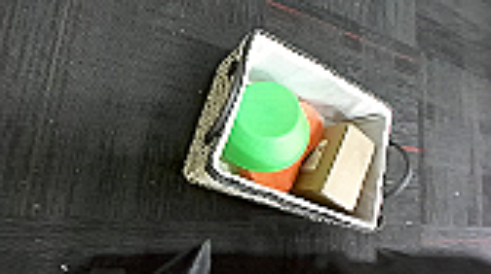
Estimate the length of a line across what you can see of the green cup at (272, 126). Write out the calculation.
True size ≈ 16.9 cm
Edge pixels: (257, 169), (285, 89)
Size in the image = √((285 − 257)² + (169 − 89)²) = 85 px
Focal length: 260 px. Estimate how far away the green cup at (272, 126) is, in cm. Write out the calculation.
Distance = focal length × true size / size in the image = 260 × 16.9 / 85 = 51.7 cm
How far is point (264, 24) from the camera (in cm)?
68.5
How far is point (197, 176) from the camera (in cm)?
47.4
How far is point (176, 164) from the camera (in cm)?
55.1
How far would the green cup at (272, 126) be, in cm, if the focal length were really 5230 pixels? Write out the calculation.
Distance = focal length × true size / size in the image = 5230 × 16.9 / 85 = 1039.8 cm
